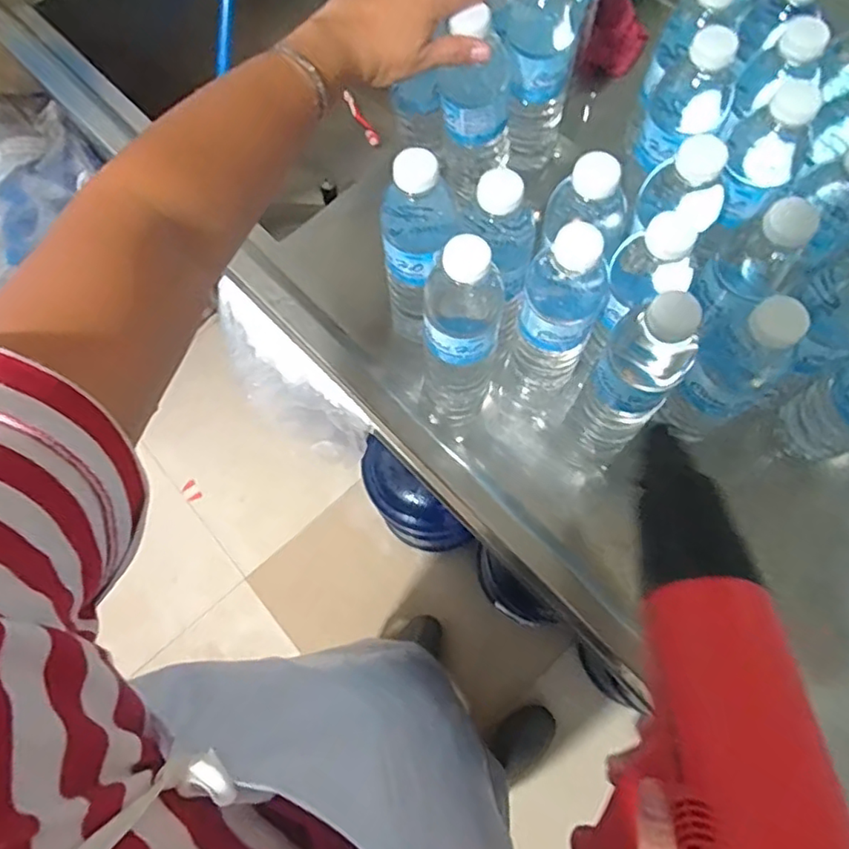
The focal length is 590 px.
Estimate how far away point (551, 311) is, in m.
0.453
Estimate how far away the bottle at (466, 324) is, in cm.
48.3
